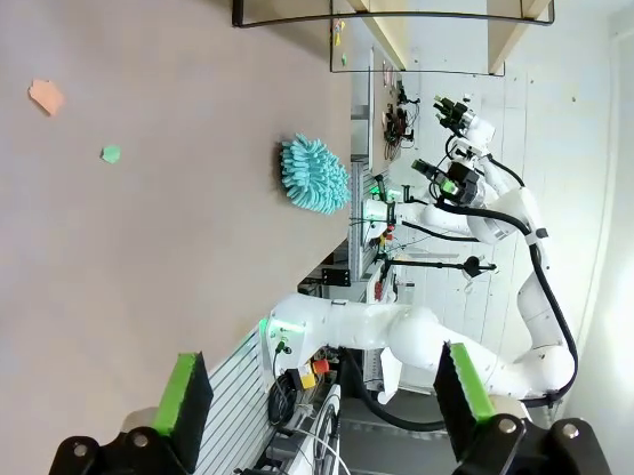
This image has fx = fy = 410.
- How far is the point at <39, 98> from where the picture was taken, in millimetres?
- 221 millimetres or so.
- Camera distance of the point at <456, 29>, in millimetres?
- The camera is 3022 millimetres from the point at <456, 29>.
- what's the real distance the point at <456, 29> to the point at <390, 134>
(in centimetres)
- Somewhere around 151.5 centimetres.
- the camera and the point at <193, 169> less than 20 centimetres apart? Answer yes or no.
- No
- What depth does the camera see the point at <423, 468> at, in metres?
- Close to 2.783 metres.
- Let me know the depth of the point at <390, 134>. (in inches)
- Estimated at 91.9 inches.
